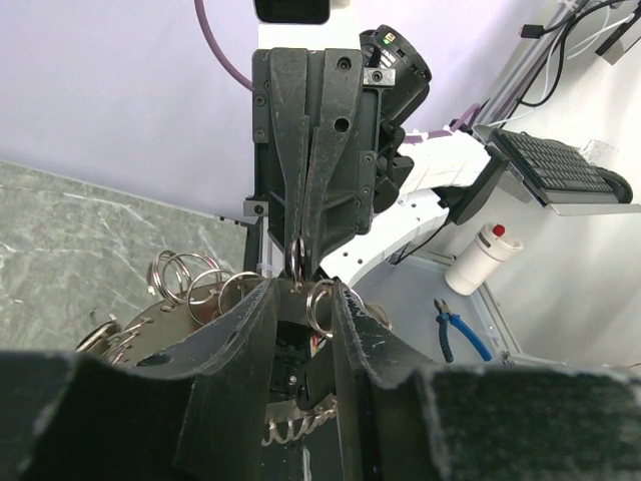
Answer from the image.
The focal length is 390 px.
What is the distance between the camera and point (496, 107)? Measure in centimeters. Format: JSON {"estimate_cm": 66.4}
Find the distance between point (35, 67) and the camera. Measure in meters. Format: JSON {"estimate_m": 0.594}
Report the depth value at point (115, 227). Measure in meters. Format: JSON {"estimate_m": 0.634}
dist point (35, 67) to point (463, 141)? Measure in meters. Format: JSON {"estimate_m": 0.638}
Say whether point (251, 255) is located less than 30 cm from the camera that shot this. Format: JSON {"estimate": false}
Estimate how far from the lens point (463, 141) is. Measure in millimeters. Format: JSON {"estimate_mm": 477}
